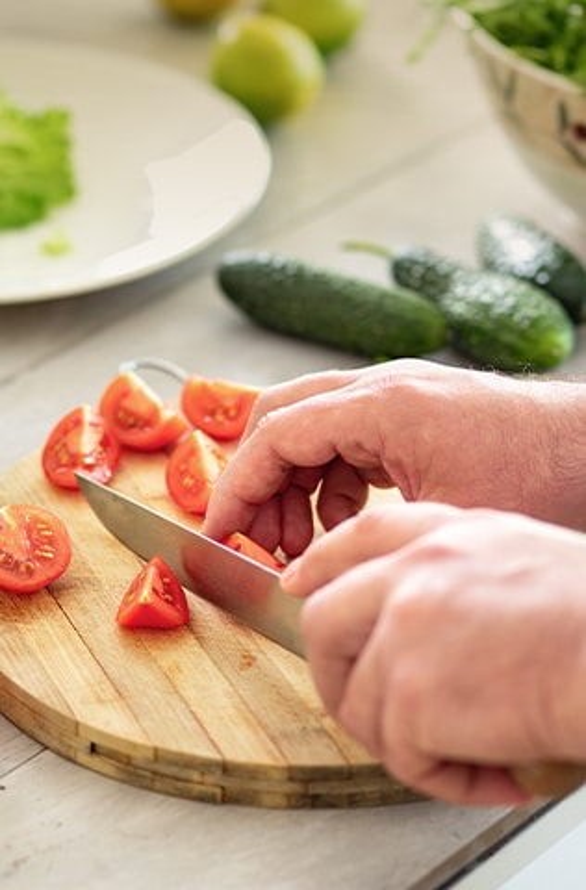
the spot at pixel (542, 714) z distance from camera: 81.8 cm
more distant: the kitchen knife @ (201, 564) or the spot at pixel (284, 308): The spot at pixel (284, 308)
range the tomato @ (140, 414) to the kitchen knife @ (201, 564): 12.9 cm
